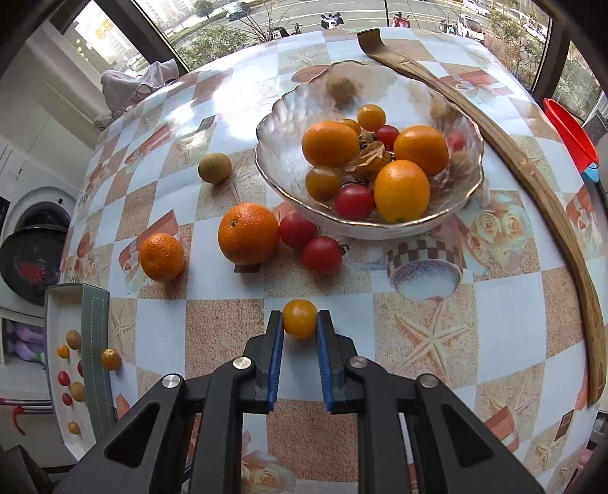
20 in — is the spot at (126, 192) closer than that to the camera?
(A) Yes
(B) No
A
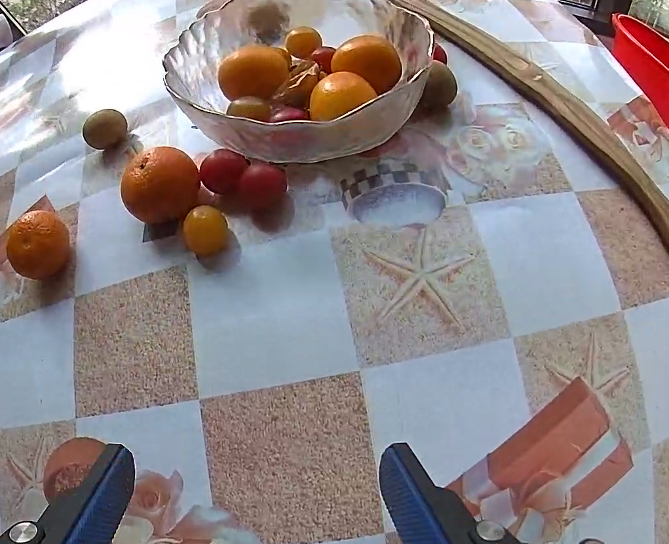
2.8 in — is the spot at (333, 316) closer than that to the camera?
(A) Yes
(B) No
B
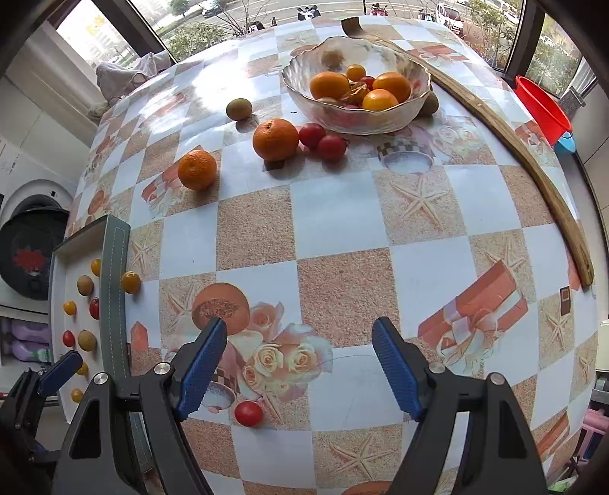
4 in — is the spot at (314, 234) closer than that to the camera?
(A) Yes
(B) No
B
